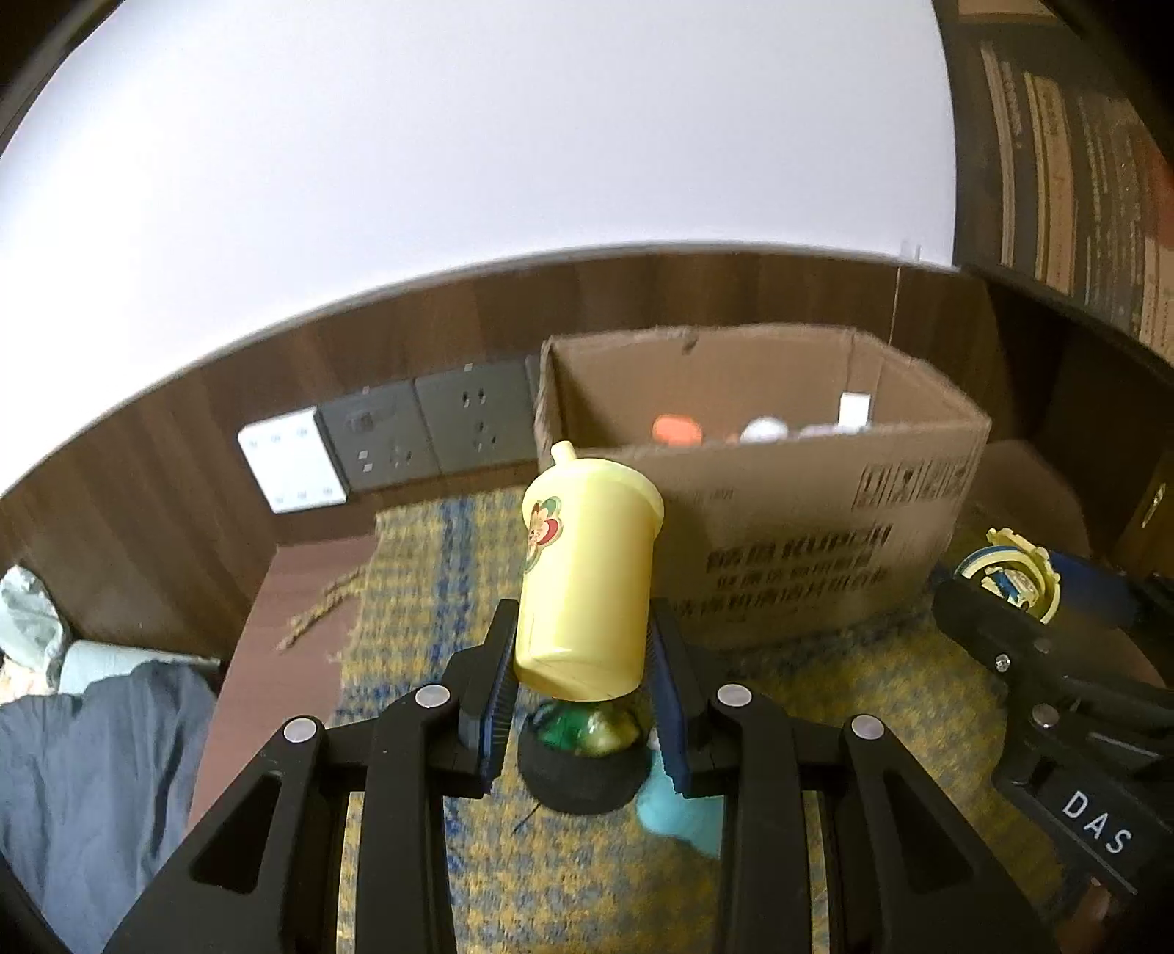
Prompt: If the arm picks up objects in order from the right of the image to the left, which does it grab first, the white switch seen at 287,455 or the yellow toy cup?
Response: the yellow toy cup

Prompt: When painting this scene from back to front, would the white switch be painted after the yellow toy cup?
Response: no

Prompt: Which border of the frame, left or right, lies furthest from the box seen at 797,534?
Response: left

Prompt: Starting at the middle of the photo, does the path to the white switch head towards or away from the right border?
Response: away from

